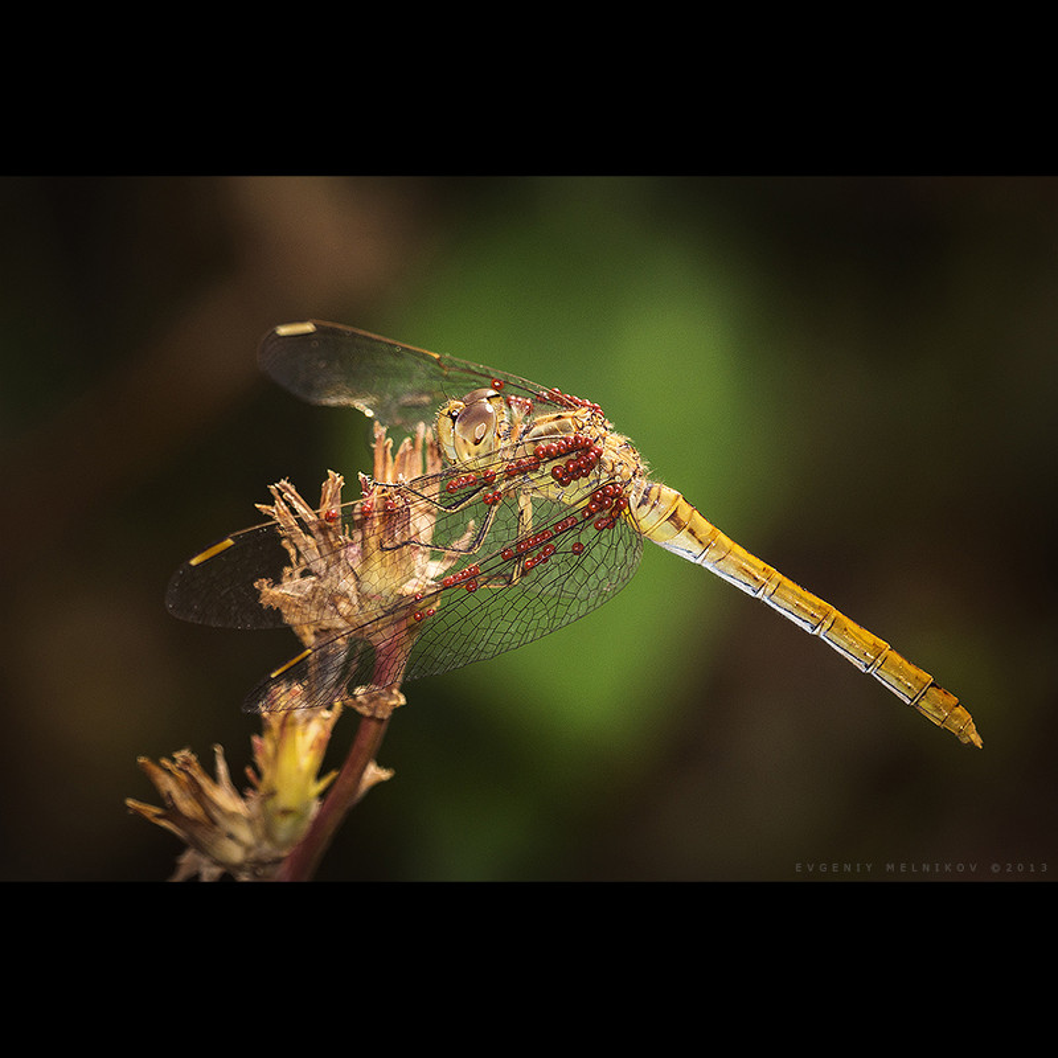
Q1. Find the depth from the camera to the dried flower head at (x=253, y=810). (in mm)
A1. 70 mm.

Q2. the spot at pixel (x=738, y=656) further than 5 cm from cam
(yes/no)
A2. Yes.

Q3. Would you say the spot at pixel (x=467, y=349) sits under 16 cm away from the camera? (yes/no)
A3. Yes.

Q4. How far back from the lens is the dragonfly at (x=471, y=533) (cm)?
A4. 7.5 cm.

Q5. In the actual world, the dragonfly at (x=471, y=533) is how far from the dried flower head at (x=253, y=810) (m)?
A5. 0.021 m.

